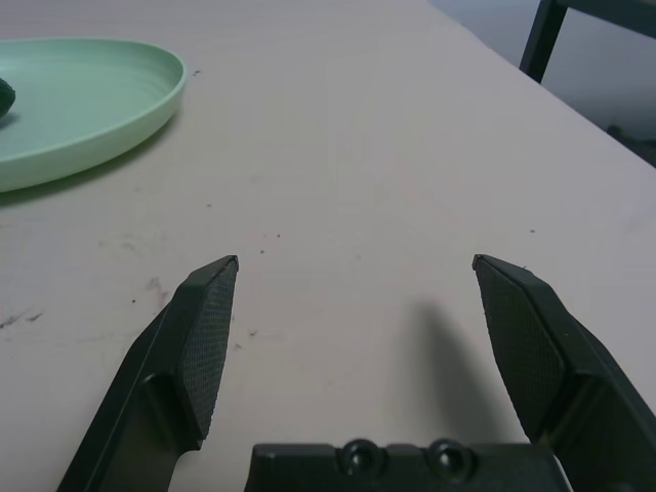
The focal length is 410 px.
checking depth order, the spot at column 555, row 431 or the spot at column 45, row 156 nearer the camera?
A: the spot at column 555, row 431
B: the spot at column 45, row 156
A: the spot at column 555, row 431

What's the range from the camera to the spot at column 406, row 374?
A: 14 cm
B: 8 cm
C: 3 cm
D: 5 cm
A: 14 cm

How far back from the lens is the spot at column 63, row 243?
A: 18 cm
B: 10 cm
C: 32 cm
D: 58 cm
A: 18 cm

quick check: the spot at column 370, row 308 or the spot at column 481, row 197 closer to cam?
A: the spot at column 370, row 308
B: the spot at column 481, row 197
A: the spot at column 370, row 308

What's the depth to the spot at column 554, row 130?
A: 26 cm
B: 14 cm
A: 26 cm

